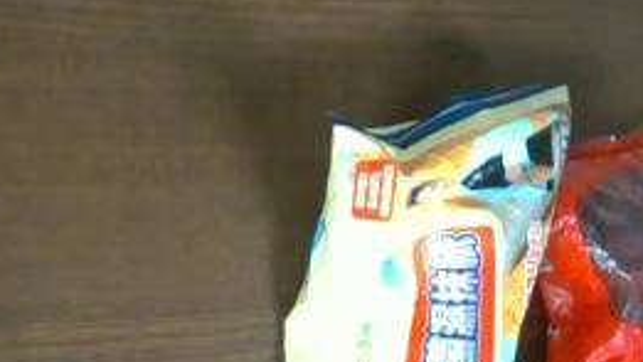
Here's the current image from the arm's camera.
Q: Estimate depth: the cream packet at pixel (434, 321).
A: I'd estimate 35.3 centimeters.
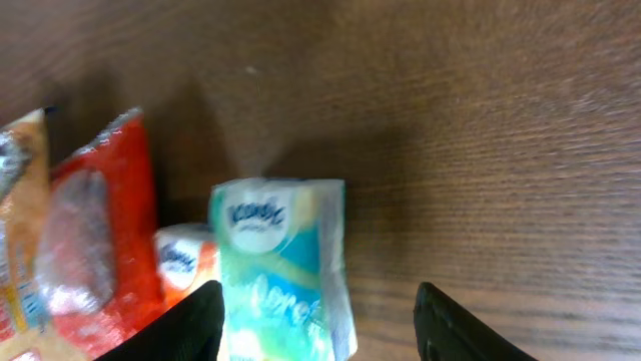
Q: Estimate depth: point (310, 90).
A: I'd estimate 14.0 centimeters.
